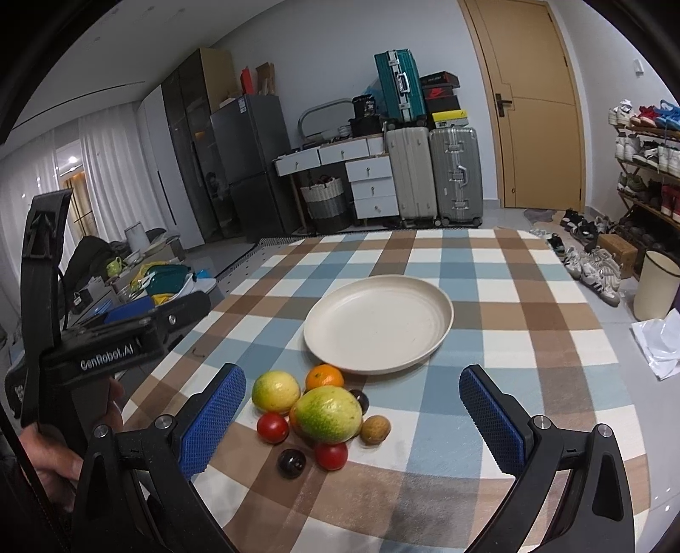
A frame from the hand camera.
> Depth to the spot at pixel (314, 177), please. Use meters. Digits only.
2.28
> Depth to the counter located at (510, 272), please. Use meters. Digits only.
0.40
> Depth to the plate located at (378, 326), please. Use meters. Digits only.
0.35
> Depth to the spot at pixel (277, 239), please. Use meters. Digits only.
2.37
> Depth to the spot at pixel (183, 145), please. Use meters. Digits only.
2.18
> Depth to the spot at pixel (565, 353), please. Use meters. Digits only.
0.23
> I'd like to know which is nearer the camera: the spot at pixel (534, 129) or the spot at pixel (157, 203).
spot at pixel (534, 129)
> how far away is the spot at pixel (256, 386) from the camera in this shot
Use meters. Digits only.
0.24
